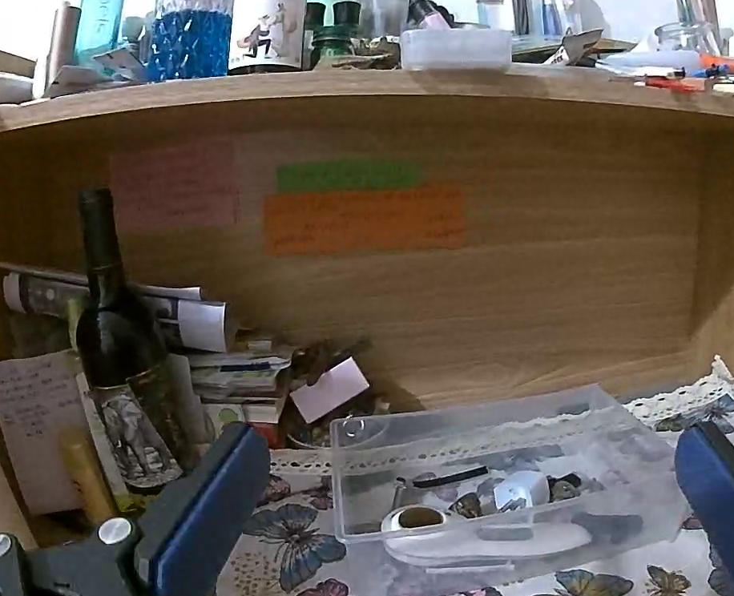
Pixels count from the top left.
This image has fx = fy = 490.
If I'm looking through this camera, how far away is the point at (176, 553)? around 7.1 centimeters
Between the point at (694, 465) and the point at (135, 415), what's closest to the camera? the point at (694, 465)
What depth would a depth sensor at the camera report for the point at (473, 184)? around 50.0 centimeters
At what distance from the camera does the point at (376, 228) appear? around 50.6 centimeters
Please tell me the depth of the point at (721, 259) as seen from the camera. around 48.0 centimeters
